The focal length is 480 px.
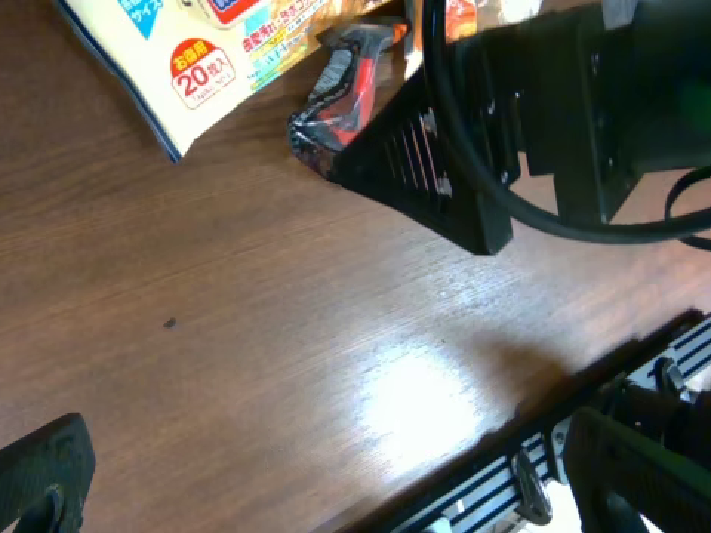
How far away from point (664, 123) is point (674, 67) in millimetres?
16

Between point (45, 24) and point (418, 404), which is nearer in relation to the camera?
point (45, 24)

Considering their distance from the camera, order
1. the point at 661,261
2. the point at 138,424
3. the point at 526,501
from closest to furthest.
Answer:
the point at 138,424 → the point at 526,501 → the point at 661,261

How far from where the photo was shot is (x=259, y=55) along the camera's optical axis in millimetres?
309

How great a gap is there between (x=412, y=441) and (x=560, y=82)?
349mm

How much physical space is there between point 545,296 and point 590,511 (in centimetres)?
42.3

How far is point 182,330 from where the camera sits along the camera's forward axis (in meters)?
0.323

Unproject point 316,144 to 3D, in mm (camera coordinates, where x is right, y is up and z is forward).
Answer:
(-28, 86, 340)

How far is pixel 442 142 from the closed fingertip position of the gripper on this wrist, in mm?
106

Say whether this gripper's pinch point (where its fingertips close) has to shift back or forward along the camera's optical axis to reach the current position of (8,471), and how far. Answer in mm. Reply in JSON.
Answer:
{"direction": "back", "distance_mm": 26}

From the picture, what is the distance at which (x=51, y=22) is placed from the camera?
272 millimetres

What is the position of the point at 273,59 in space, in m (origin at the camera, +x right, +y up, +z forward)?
(-0.055, 0.138, 0.317)

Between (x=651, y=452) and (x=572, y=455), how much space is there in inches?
0.88

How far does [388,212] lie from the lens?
15.43 inches

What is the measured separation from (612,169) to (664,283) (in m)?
0.500

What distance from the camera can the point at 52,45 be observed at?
0.896 ft

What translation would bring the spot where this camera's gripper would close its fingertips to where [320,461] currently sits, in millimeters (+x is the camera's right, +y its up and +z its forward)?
(-22, -122, 287)

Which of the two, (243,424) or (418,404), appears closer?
(243,424)

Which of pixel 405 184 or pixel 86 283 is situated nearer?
pixel 405 184

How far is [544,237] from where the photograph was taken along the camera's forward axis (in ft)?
1.568

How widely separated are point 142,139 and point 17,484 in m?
0.271

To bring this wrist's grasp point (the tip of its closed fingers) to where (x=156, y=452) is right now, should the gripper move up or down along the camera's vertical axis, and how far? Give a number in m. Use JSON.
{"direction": "down", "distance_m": 0.094}

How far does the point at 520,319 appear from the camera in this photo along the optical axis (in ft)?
1.551

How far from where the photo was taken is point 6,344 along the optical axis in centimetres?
27.5

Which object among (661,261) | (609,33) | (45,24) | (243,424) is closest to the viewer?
(609,33)

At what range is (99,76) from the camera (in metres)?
0.286

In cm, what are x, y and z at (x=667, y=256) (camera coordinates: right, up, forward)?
(36.3, 1.1, 57.6)
